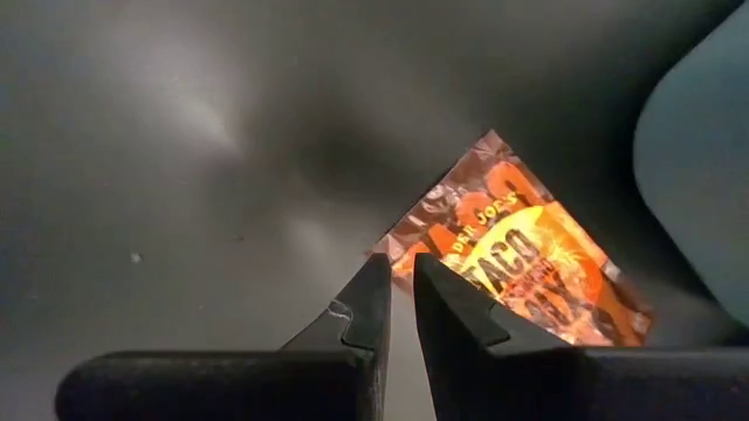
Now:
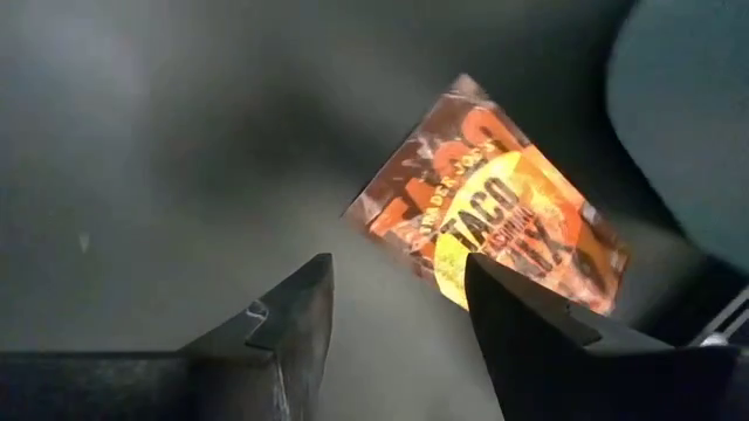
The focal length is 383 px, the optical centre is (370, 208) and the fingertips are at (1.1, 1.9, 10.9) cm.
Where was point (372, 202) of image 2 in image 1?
[396, 243]
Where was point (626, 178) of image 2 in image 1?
[656, 241]
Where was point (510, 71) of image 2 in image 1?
[536, 129]
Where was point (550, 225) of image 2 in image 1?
[570, 280]
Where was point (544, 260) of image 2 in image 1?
[563, 315]
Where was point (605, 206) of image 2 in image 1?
[631, 267]
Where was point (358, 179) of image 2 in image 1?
[384, 220]
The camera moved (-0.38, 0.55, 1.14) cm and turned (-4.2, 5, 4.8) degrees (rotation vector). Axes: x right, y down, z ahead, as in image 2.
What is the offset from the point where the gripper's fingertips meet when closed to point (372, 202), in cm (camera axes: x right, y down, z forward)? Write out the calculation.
Match in image 1: (396, 243)
Lens distortion: small
Without the rotation = (396, 243) rotated by (4.2, -5, -4.8) degrees = (364, 214)
Disparity in y = 214 - 202 = 12 px
Pixels from centre = 214 - 208 = 6 px
Depth = (focal length · move down - pixels from centre · move ahead) / disparity = (383 · 0.55 - 6 · 1.14) / 12 = (210.65 - 6.84) / 12 = 203.81 / 12 = 17.0 cm
Right of the camera = (x - centre x) · depth / focal length = (372 - 370) · 17.0 / 383 = 0.1 cm
Down from the camera = (y - centre y) · depth / focal length = (202 - 208) · 17.0 / 383 = -0.3 cm
From the fingertips = (right, down, depth) - fingertips = (0.1, -0.3, 17.0) - (1.1, 1.9, 10.9) = (-1.0, -2.2, 6.1) cm
Between the fingers? no
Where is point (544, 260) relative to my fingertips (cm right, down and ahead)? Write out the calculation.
Match in image 1: (563, 315)
Lens distortion: small
Without the rotation = (563, 315) rotated by (4.2, -5, -4.8) degrees = (527, 268)
Disparity in x = 527 - 544 = -17 px
Pixels from centre = 527 - 370 = 157 px
Depth = (focal length · move right - pixels from centre · move ahead) / disparity = (383 · (-0.38) - 157 · 1.14) / (-17) = (-145.54 - 178.98) / (-17) = -324.52 / (-17) = 19.1 cm
Right of the camera = (x - centre x) · depth / focal length = (544 - 370) · 19.1 / 383 = 8.7 cm
Down from the camera = (y - centre y) · depth / focal length = (260 - 208) · 19.1 / 383 = 2.6 cm
From the fingertips = (right, down, depth) - fingertips = (8.7, 2.6, 19.1) - (1.1, 1.9, 10.9) = (7.6, 0.7, 8.2) cm
Between the fingers? no
